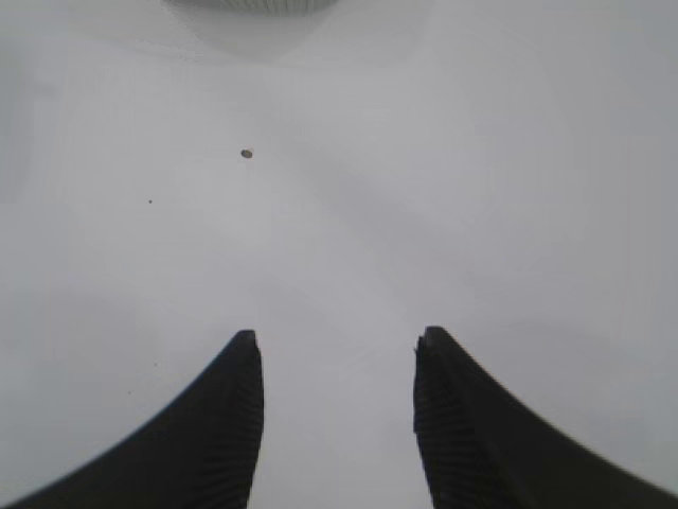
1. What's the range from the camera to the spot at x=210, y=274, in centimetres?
32.2 centimetres
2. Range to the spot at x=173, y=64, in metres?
0.317 metres
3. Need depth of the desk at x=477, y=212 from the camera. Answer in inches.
12.8 inches
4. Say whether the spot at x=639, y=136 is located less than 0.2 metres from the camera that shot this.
no
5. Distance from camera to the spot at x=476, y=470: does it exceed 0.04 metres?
yes
